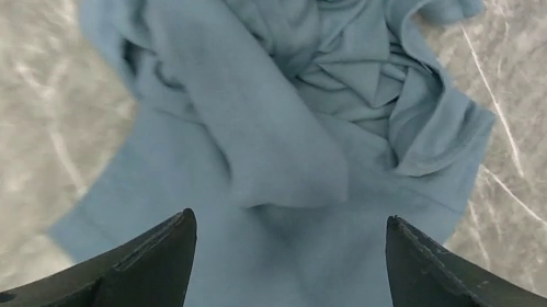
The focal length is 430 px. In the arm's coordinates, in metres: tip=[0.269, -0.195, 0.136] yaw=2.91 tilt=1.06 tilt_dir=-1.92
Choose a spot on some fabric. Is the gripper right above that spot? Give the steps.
Fabric: pixel (302, 118)
Where the gripper would land: (257, 233)
Gap right in the picture ≈ 0.011 m
Gap up in the picture ≈ 0.050 m
Picture right, in the arm's axes = (cos(yaw), sin(yaw)) = (cos(2.91), sin(2.91)) = (-0.973, 0.230)
Picture up, in the arm's axes = (-sin(yaw), cos(yaw)) = (-0.230, -0.973)
Move = gap right × picture right + gap up × picture up = 0.011 × (-0.973, 0.230) + 0.050 × (-0.230, -0.973) = (-0.022, -0.046) m
New position = tip + move = (0.269, -0.195) + (-0.022, -0.046) = (0.247, -0.241) m
Distance to move = √((-0.022)² + (-0.046)²) = 0.051 m
Lined up (within 0.02 m)? 0.051 ≥ 0.02, so no
